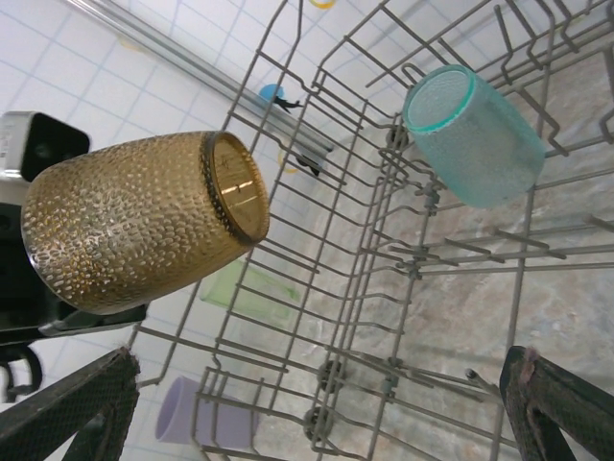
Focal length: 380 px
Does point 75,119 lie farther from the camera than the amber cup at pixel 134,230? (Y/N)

Y

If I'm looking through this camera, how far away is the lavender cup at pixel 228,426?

Along the camera's viewing axis, the lavender cup at pixel 228,426 is 545 mm out.

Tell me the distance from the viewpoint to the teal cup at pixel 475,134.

The teal cup at pixel 475,134 has a depth from the camera of 255 mm.

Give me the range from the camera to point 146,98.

In this image, the depth of point 146,98 is roughly 692 mm.

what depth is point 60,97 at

From the lens, point 60,97 is about 629 mm away.

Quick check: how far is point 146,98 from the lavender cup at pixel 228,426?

From point 146,98 to the lavender cup at pixel 228,426 it is 582 mm.

